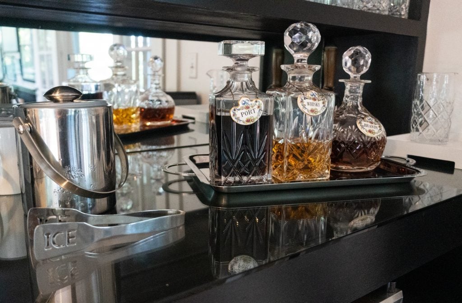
Prompt: Can the hand, opened 0.16 m, get around the port decanter seen at (241, 122)?
[1] No
[2] Yes
Response: 2

Prompt: Please, the length of the metal ice tongs?
[1] 1.551 m
[2] 0.400 m
[3] 0.203 m
[4] 0.787 m
Response: 3

Prompt: Before I do anything, I need to know how wide the metal ice tongs is.
[1] 0.045 m
[2] 0.073 m
Response: 1

Prompt: Width of the stainless steel ice bucket please.
[1] 0.143 m
[2] 0.100 m
Response: 1

Prompt: Of the ice bucket lid and the port decanter seen at (241, 122), name the bigger one.
[1] the port decanter
[2] the ice bucket lid
Response: 1

Prompt: Does the whisky decanter seen at (301, 113) measure less than 0.2 m from side to side?
[1] No
[2] Yes
Response: 2

Prompt: From end to end, how long is the whisky decanter seen at (301, 113)?
[1] 0.637 m
[2] 0.269 m
[3] 0.414 m
Response: 2

